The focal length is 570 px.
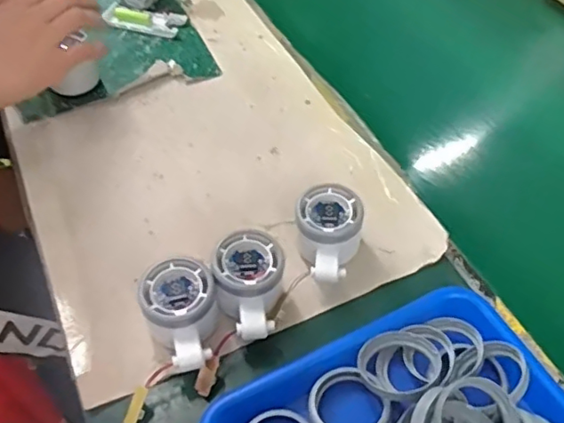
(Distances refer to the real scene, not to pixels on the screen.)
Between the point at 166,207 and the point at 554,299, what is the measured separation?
0.435 metres

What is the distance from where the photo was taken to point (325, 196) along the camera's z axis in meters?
0.486

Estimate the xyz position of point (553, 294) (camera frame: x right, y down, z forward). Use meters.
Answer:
(0.303, 0.093, 0.640)

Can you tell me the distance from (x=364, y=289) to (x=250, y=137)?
0.208 metres

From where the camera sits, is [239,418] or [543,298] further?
[543,298]

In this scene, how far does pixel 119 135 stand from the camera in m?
0.596

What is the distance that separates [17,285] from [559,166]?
0.653m

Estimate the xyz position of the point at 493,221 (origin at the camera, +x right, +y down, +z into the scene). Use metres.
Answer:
(0.258, 0.012, 0.702)

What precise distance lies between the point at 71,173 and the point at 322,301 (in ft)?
0.887

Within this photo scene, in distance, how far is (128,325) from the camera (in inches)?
18.37

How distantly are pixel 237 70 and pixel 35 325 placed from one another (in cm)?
37.9

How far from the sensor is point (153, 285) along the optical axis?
1.415ft

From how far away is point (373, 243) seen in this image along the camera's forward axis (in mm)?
513

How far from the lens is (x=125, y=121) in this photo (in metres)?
0.613

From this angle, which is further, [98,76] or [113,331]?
[98,76]

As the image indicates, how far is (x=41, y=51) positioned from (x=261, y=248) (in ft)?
0.931

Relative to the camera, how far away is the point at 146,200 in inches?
21.51

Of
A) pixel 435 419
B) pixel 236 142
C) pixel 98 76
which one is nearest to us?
pixel 435 419

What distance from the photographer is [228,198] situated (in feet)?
1.815

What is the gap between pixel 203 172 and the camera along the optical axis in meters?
0.565

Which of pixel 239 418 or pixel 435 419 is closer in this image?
pixel 435 419

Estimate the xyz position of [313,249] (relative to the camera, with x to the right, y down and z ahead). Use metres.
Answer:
(0.026, 0.031, 0.477)

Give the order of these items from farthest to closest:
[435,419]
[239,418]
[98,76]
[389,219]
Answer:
[98,76] → [389,219] → [239,418] → [435,419]
